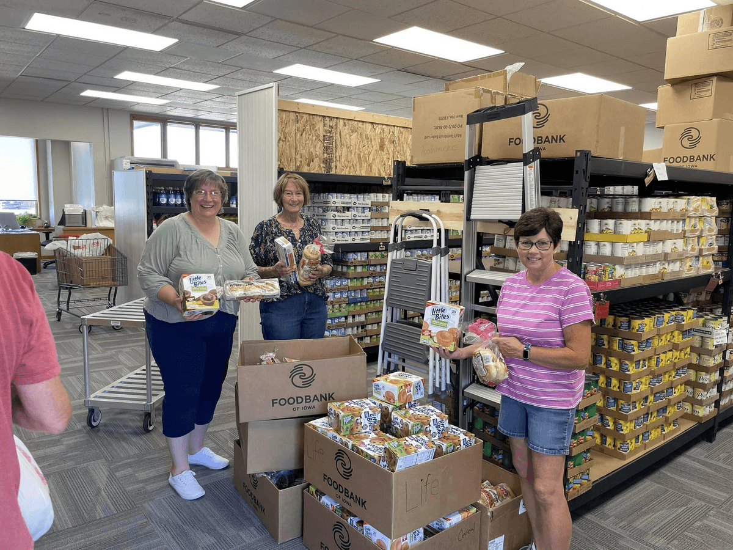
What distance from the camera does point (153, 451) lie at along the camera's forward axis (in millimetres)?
3266

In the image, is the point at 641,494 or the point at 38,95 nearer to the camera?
the point at 641,494

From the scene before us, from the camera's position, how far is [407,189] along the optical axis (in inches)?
117

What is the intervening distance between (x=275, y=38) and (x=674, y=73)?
4.64m

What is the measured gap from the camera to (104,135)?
1212 cm

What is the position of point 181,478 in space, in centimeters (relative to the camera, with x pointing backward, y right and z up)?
(-274, -96, -106)

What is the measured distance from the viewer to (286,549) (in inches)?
92.4

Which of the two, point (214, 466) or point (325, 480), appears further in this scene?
point (214, 466)

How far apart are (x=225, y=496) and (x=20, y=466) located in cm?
183

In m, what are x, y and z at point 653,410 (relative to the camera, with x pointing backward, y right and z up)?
(-3.12, 1.70, -0.80)

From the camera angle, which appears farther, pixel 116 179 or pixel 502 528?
pixel 116 179

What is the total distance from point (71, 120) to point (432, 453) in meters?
12.5

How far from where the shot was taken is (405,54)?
7.14 metres

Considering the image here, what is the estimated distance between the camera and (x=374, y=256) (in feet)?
16.3

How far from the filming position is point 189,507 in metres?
2.66

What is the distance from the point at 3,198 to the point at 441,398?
13.5 metres

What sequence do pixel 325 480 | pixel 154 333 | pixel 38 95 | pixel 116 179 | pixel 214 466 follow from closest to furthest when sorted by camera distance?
pixel 325 480 < pixel 154 333 < pixel 214 466 < pixel 116 179 < pixel 38 95

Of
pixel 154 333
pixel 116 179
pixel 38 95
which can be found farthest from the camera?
pixel 38 95

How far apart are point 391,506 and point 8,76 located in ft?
33.8

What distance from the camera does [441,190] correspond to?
470 centimetres

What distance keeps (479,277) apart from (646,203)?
3.54 feet

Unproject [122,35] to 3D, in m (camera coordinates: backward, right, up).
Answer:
(-6.65, -3.08, 3.03)

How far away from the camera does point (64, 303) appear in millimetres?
7516
